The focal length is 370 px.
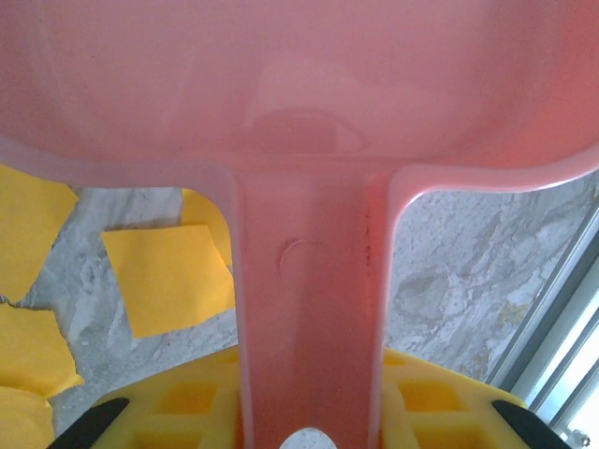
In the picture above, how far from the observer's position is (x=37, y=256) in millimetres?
138

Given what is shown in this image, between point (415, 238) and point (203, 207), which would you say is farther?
point (415, 238)

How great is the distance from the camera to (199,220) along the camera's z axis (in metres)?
0.143

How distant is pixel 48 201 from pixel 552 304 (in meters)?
0.278

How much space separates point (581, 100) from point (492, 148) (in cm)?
1.9

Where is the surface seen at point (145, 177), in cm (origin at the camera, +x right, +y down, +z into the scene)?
(-2.4, -0.7, 5.5)

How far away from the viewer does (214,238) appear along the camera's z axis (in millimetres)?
147

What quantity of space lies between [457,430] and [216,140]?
0.257ft

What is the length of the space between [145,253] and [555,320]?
0.811 ft

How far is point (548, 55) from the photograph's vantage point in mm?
85

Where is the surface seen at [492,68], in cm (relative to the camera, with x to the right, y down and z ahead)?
(4.8, -4.0, 9.2)

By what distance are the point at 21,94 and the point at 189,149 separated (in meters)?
0.034

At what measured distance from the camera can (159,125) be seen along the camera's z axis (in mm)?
89

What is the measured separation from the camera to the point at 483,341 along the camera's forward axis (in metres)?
0.211

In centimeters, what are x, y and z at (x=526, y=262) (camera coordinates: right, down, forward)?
(11.6, 1.9, 19.0)

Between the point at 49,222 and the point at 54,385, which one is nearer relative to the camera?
the point at 49,222

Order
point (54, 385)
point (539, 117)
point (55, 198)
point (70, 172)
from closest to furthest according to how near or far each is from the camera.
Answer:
point (70, 172)
point (539, 117)
point (55, 198)
point (54, 385)

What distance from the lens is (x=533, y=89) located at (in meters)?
0.086

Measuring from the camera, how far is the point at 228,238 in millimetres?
148

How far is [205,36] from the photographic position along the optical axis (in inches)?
3.44

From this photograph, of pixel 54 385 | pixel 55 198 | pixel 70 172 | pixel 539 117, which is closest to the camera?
pixel 70 172

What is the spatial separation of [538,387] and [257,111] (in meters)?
0.268

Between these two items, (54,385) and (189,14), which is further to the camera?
(54,385)
